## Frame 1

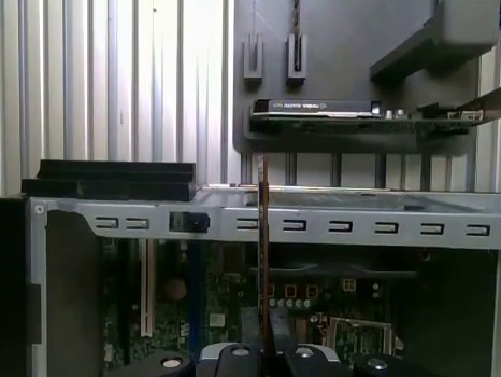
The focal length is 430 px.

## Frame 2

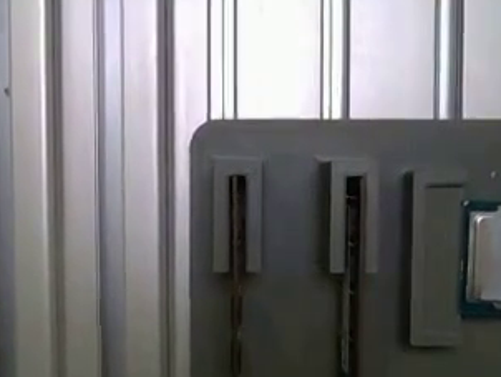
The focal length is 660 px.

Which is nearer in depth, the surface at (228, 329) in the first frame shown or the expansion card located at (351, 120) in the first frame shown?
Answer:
the expansion card located at (351, 120) in the first frame shown
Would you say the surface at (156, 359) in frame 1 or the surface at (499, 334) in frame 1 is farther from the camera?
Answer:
the surface at (499, 334) in frame 1
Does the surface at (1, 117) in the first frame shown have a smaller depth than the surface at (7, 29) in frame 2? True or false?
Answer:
false
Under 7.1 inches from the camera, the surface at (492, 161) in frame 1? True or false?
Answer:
false
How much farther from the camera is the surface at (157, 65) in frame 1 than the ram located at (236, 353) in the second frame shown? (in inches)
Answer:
5.7 inches
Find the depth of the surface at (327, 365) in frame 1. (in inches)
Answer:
4.3 inches
